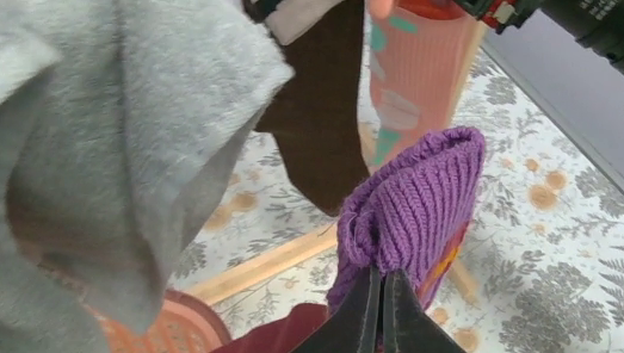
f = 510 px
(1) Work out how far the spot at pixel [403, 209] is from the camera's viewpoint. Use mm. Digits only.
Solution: 138
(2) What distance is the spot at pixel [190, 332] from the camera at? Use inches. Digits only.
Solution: 15.3
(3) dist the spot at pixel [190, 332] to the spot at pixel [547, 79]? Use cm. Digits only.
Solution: 68.0
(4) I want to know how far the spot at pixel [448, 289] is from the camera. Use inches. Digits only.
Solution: 22.8
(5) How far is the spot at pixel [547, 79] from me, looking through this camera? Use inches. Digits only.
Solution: 31.3
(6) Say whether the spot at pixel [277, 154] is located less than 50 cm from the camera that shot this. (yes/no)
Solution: no
